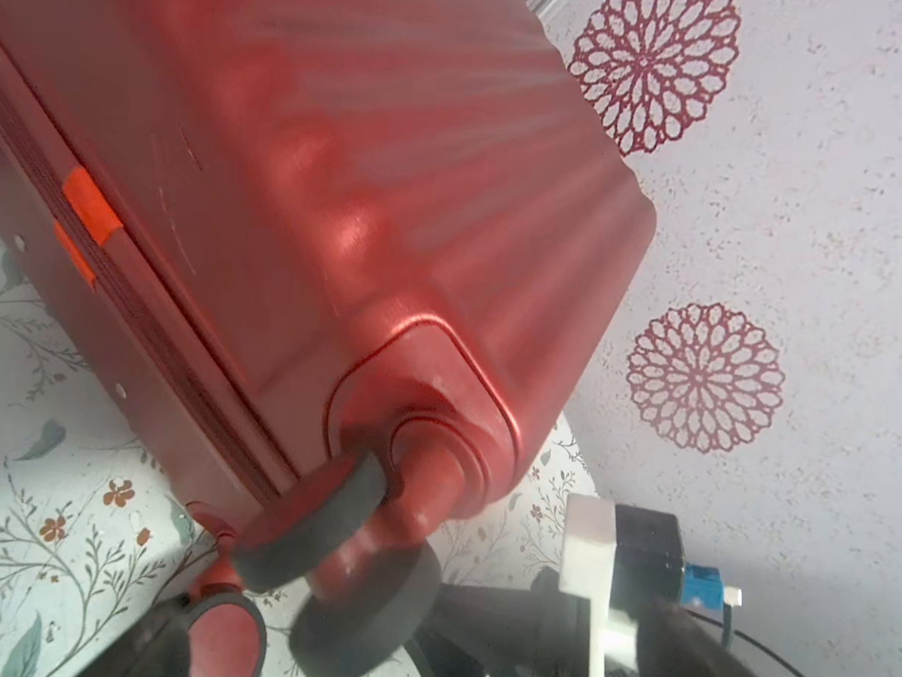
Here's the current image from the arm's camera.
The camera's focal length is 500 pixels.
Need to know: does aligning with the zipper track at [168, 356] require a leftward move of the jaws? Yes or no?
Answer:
Yes
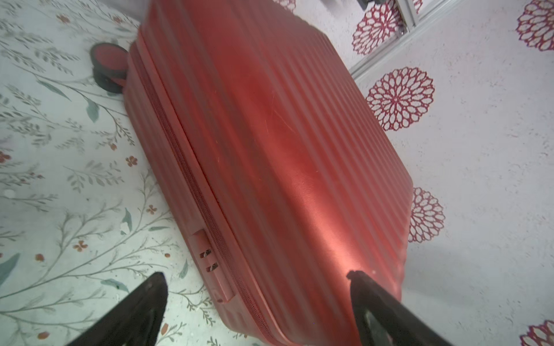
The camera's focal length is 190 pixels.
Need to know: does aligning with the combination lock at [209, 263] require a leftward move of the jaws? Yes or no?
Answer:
Yes
